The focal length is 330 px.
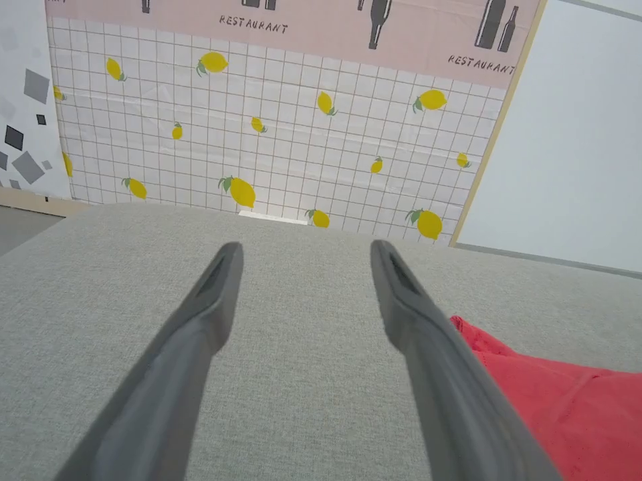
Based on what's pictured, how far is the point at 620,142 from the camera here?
1077mm

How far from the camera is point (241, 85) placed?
0.847 metres

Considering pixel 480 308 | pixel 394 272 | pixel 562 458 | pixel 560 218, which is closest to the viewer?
pixel 394 272

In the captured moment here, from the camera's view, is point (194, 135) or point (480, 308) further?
point (194, 135)

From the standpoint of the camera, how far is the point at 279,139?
3.004 feet

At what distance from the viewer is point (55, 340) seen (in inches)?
9.57

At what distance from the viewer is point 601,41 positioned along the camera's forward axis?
941mm

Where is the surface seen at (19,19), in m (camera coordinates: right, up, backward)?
(-0.806, 0.594, -0.747)

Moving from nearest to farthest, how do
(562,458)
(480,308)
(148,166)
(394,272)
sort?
(394,272), (562,458), (480,308), (148,166)

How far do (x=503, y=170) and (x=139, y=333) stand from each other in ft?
3.906

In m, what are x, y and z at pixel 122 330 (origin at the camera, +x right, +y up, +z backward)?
(-0.167, -0.076, -0.261)

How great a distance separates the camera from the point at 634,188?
45.33 inches

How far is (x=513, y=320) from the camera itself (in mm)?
365

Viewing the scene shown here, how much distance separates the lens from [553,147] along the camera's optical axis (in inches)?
42.78

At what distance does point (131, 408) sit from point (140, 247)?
0.364 metres

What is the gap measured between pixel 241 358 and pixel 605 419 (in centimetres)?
27.2

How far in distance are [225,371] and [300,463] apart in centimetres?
8.3

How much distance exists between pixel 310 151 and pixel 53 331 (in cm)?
78.3

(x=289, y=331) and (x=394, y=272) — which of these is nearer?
(x=394, y=272)

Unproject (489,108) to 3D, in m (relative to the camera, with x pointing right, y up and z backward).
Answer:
(0.447, 0.353, -0.883)

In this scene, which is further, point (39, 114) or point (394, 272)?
point (39, 114)

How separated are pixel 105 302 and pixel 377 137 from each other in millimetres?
802

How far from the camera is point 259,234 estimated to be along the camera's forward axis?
450 mm
